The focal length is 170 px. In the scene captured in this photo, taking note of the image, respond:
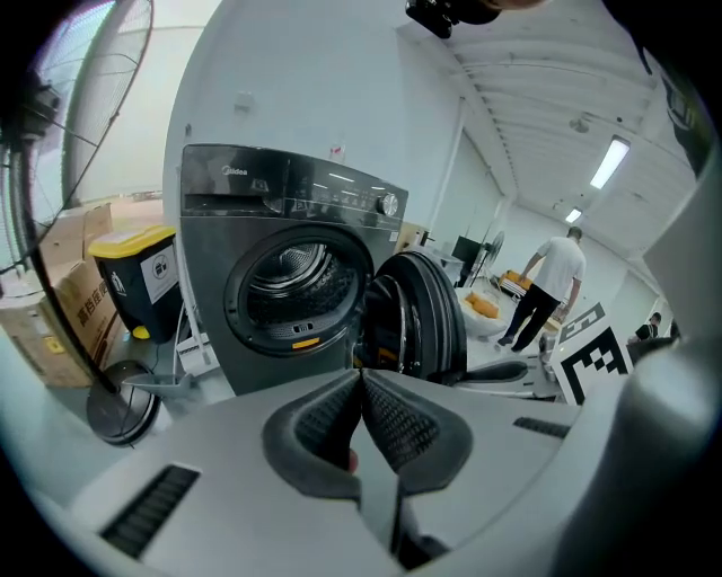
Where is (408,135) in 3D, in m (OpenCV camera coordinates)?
(0.453, -1.342, 1.243)

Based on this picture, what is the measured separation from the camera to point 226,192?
0.255 metres

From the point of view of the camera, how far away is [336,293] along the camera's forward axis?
0.675 m

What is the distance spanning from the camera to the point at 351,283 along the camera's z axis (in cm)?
66.6

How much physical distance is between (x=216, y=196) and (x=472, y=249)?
3161mm

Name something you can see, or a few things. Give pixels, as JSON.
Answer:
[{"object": "machine", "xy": [288, 283]}, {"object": "person", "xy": [547, 287]}]

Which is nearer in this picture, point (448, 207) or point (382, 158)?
point (382, 158)

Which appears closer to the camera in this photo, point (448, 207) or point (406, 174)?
point (406, 174)

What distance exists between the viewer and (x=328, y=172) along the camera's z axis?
0.347m

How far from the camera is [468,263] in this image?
2582 millimetres

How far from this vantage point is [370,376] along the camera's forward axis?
0.098 meters

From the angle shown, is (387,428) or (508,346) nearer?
(387,428)

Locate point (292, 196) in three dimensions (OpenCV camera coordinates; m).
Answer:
(-0.141, -0.184, 0.330)

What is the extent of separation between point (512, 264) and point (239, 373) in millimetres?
6919

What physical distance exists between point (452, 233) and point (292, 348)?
3340 mm

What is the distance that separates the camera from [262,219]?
1.038ft

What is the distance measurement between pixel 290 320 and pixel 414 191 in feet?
5.648

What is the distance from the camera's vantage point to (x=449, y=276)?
1690 mm
